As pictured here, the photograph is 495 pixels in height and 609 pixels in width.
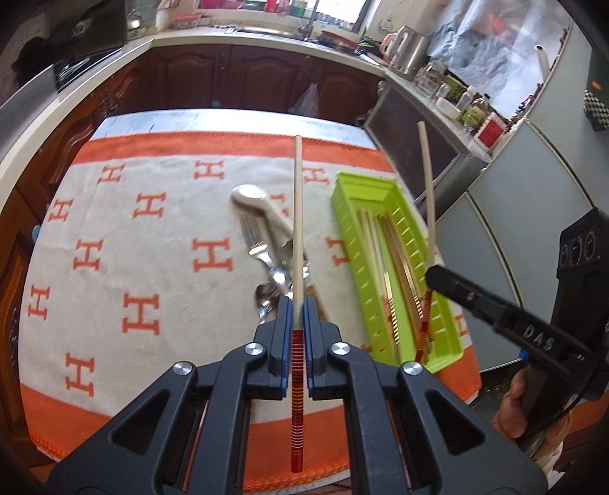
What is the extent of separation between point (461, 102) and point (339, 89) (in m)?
0.585

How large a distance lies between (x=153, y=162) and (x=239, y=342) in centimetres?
30.8

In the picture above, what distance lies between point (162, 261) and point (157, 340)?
0.092 meters

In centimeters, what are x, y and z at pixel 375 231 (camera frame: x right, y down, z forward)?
(12.0, -1.2, 35.0)

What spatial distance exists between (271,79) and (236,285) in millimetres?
975

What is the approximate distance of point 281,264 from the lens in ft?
0.913

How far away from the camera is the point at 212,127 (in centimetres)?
40.5

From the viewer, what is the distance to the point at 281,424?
17.9cm

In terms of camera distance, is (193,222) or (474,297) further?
(193,222)

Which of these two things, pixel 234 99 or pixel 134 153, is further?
pixel 234 99

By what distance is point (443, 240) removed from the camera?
699 mm

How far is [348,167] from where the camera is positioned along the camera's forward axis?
0.436 meters

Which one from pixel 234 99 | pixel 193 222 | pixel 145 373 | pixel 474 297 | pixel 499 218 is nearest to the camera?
pixel 474 297

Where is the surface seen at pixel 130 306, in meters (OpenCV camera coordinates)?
(-0.183, 0.073, 0.200)

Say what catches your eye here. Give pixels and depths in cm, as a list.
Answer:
- green tray (345, 213): 32.3 cm

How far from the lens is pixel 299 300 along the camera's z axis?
0.390 ft

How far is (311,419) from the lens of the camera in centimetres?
18.8

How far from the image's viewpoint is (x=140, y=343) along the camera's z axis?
0.183 meters
